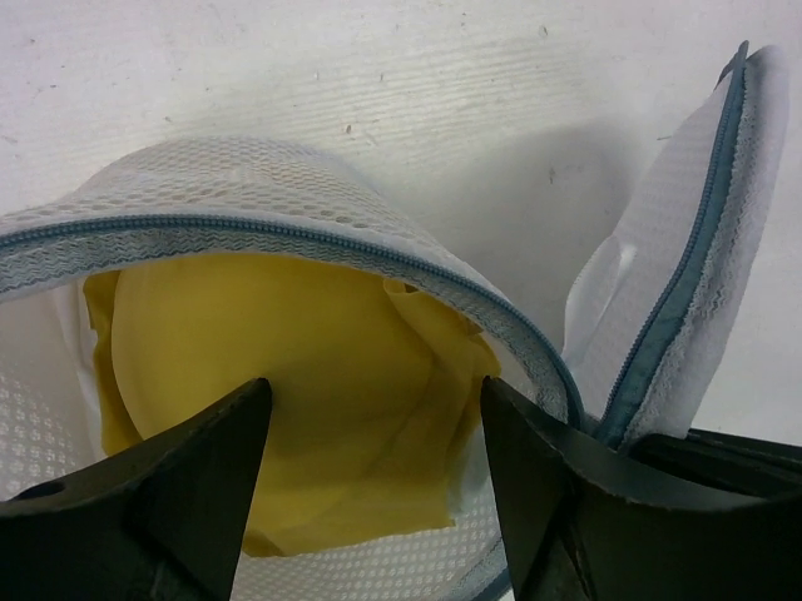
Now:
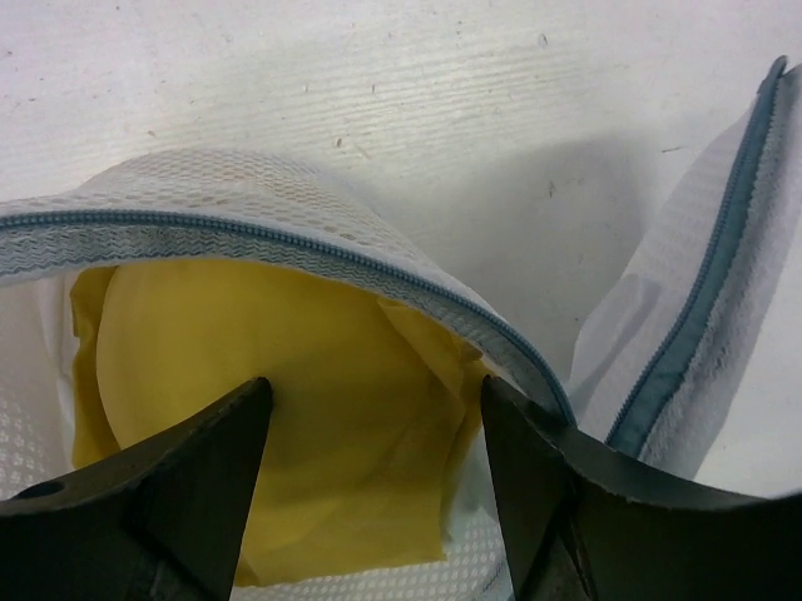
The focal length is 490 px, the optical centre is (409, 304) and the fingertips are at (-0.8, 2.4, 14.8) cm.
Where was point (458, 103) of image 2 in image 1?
[462, 91]
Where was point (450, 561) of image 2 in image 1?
[459, 526]
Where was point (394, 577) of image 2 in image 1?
[407, 542]
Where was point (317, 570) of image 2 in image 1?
[335, 542]
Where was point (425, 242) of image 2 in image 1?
[431, 225]
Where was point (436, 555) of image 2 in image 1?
[445, 523]
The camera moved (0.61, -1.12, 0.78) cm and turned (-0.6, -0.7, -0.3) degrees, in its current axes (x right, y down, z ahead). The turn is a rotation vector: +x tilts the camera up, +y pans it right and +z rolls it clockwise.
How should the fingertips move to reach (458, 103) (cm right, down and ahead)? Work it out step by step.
In image 1: (462, 91)
Lens distortion: small
With the camera's turn undone = (462, 91) rotated by (0.6, 0.7, 0.3) degrees = (469, 85)
Shift in y = 85 - 103 = -18 px
Pixels from centre = 85 - 304 = -219 px
Depth = (focal length * move down - pixels from centre * move ahead) / shift = (490 * (-1.12) - (-219) * 0.78) / (-18) = (-548.8 - (-170.82)) / (-18) = -377.98 / (-18) = 21.0 cm
Right of the camera = (x - centre x) * depth / focal length = (458 - 409) * 21.0 / 490 = 2.1 cm
Down from the camera = (y - centre y) * depth / focal length = (103 - 304) * 21.0 / 490 = -8.6 cm
From the fingertips = (right, down, depth) - fingertips = (2.1, -8.6, 21.0) - (-0.8, 2.4, 14.8) = (2.9, -11.0, 6.2) cm
Would the fingertips close on that exact spot? no
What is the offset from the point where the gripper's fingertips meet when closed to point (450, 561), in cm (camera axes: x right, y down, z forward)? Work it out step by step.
In image 1: (459, 526)
Lens distortion: small
With the camera's turn undone = (459, 526) rotated by (0.6, 0.7, 0.3) degrees = (464, 520)
Shift in y = 520 - 561 = -41 px
Pixels from centre = 520 - 304 = 216 px
Depth = (focal length * move down - pixels from centre * move ahead) / shift = (490 * (-1.12) - 216 * 0.78) / (-41) = (-548.8 - 168.48) / (-41) = -717.28 / (-41) = 17.5 cm
Right of the camera = (x - centre x) * depth / focal length = (450 - 409) * 17.5 / 490 = 1.5 cm
Down from the camera = (y - centre y) * depth / focal length = (561 - 304) * 17.5 / 490 = 9.2 cm
From the fingertips = (right, down, depth) - fingertips = (1.5, 9.2, 17.5) - (-0.8, 2.4, 14.8) = (2.3, 6.8, 2.7) cm
Would the fingertips close on that exact spot? no
